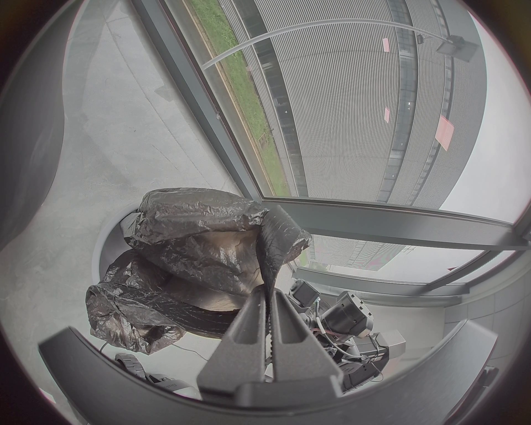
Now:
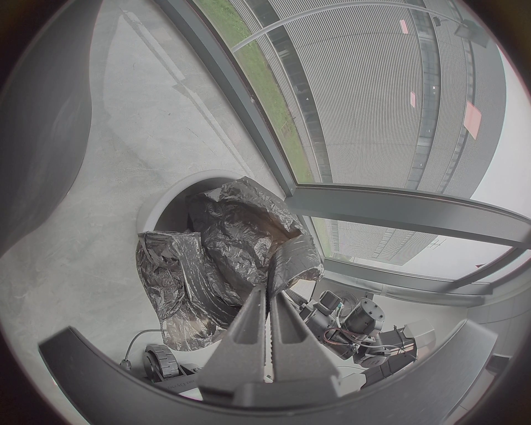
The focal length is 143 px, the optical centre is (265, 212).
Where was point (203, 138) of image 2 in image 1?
[167, 154]
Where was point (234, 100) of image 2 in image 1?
[200, 117]
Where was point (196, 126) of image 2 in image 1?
[160, 142]
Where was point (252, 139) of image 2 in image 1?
[217, 154]
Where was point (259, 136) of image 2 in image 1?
[224, 152]
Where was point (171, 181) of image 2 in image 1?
[134, 196]
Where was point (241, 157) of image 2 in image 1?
[204, 171]
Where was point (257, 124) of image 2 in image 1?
[221, 140]
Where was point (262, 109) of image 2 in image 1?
[228, 125]
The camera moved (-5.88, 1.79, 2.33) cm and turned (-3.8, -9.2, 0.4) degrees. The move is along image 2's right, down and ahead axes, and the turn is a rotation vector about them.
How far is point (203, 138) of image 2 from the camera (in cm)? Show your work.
In image 1: (167, 154)
Lens distortion: too large to triangulate
Depth ≈ 38.2 cm
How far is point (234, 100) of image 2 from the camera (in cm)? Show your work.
In image 1: (200, 117)
Lens distortion: too large to triangulate
Depth ≈ 41.2 cm
